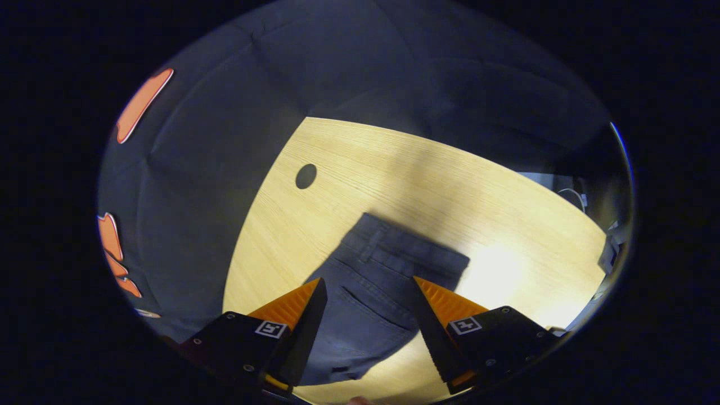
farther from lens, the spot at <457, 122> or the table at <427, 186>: The spot at <457, 122>.
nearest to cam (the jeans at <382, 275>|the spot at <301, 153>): The jeans at <382, 275>.
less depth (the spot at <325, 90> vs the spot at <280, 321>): The spot at <280, 321>.
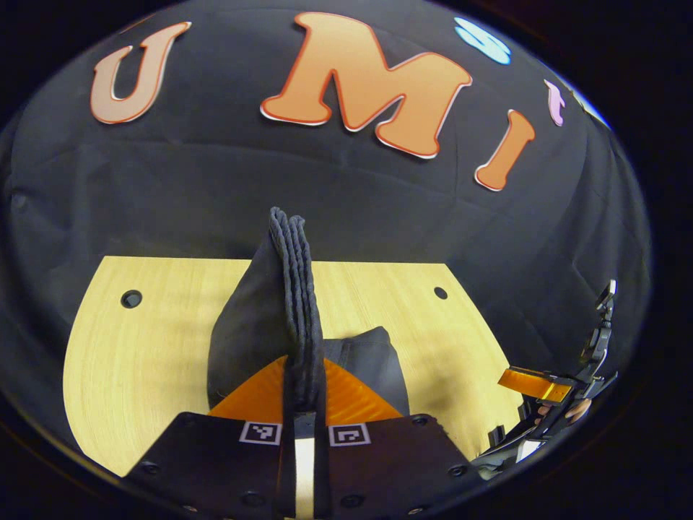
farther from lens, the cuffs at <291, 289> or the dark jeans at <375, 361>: The dark jeans.
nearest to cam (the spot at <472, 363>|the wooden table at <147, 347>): The wooden table at <147, 347>.
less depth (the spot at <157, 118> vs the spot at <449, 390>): The spot at <157, 118>.
